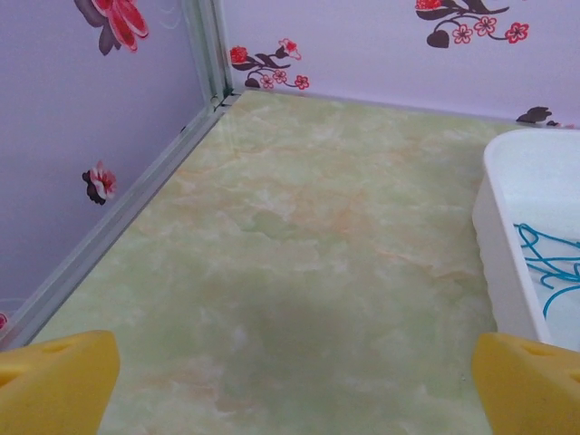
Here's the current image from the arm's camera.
<question>left or right of the gripper, the white bin located at (507, 264)?</question>
<answer>right</answer>
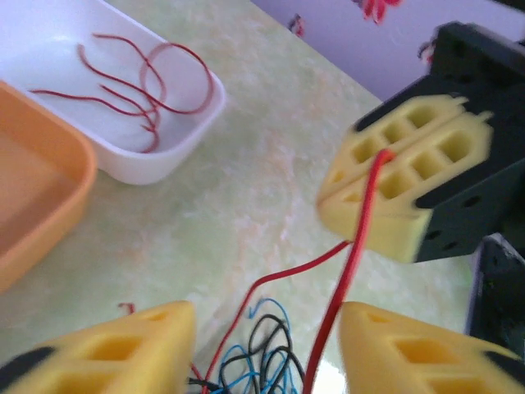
<question>left or right of the gripper, the white tray located at (165, 155)?</question>
<answer>left</answer>
